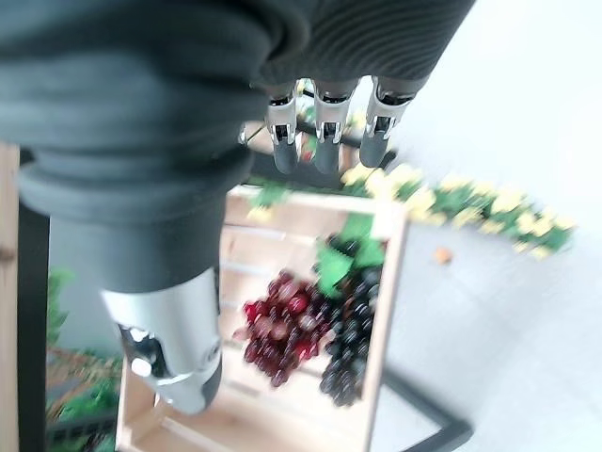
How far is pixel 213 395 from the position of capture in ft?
0.39

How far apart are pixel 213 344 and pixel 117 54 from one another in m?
0.09

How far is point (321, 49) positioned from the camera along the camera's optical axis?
0.251 feet

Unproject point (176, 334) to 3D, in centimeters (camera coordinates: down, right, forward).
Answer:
(2.9, -3.4, 9.1)

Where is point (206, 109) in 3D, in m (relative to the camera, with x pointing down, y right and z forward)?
(-0.024, -0.015, 0.055)

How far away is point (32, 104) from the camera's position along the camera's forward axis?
0.05 m

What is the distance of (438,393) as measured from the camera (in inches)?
29.21

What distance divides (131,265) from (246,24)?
59 millimetres

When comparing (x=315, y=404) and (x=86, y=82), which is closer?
(x=86, y=82)

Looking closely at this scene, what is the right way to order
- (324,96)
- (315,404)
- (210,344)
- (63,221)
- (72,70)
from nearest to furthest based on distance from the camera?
(72,70) → (63,221) → (210,344) → (324,96) → (315,404)

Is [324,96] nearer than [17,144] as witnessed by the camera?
No

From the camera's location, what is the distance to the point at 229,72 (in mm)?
55

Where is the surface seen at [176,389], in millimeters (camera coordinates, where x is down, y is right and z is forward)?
(52, -39, 104)

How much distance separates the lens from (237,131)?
0.07m

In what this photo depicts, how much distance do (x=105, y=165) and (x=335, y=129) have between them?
0.15 metres

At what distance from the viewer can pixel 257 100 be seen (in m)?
0.06

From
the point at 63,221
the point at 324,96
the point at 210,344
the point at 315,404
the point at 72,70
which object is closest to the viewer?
the point at 72,70

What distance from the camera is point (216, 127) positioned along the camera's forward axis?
0.193 feet

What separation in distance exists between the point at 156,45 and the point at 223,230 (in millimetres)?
358

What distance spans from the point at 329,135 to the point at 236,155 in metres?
0.13

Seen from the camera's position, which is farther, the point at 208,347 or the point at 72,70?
the point at 208,347

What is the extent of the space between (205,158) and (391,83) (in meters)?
0.09

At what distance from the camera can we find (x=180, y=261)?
3.07 inches
